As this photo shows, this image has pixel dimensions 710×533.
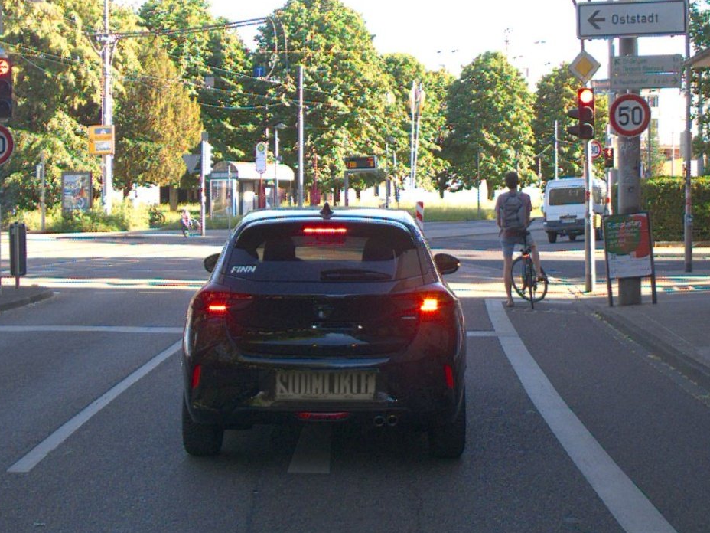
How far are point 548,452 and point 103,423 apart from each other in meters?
3.00

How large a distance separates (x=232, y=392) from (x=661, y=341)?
6.67m

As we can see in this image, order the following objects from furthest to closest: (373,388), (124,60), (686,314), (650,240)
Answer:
1. (124,60)
2. (650,240)
3. (686,314)
4. (373,388)

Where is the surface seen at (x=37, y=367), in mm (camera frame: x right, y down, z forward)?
(-2826, 859, 11094)

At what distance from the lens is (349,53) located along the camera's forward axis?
74.2 m

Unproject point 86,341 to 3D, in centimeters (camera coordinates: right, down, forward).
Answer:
(-282, 75, 1305)

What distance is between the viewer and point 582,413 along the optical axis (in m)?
8.96

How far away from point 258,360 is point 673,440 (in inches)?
112

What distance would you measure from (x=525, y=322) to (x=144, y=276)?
33.2 feet

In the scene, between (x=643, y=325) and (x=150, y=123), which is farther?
(x=150, y=123)

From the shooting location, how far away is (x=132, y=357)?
11929mm

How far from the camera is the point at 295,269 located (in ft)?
23.2

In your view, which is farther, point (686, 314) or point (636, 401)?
point (686, 314)

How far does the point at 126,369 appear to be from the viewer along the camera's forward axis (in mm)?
11077

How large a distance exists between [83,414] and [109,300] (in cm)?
957

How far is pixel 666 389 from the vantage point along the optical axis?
10.0 meters

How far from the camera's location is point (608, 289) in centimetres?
2071

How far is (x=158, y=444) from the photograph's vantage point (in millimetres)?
7755

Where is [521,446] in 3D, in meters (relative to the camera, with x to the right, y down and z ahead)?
(1.03, 1.06, 7.72)

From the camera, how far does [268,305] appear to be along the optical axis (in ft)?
23.1

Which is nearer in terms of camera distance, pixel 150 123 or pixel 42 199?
pixel 42 199

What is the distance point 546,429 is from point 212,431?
240 centimetres

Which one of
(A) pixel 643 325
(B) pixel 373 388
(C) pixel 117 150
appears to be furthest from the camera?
(C) pixel 117 150
